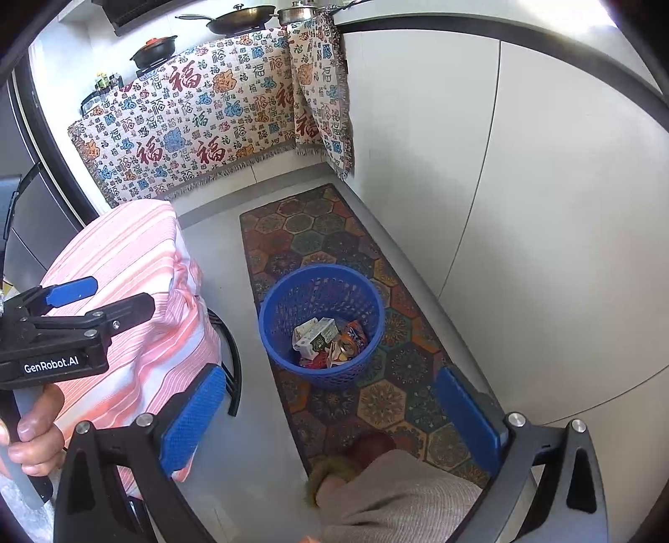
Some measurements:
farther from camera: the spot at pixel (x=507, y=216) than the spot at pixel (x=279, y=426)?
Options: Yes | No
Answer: No
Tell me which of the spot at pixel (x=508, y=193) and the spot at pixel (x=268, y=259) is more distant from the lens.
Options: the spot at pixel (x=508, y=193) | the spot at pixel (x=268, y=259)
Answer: the spot at pixel (x=268, y=259)
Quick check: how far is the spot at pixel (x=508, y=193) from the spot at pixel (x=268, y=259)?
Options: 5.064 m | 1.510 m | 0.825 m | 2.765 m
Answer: 0.825 m
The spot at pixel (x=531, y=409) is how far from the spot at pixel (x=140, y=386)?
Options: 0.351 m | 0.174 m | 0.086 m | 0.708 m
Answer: 0.708 m
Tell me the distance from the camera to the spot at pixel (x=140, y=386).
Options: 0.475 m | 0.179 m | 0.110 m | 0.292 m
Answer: 0.292 m
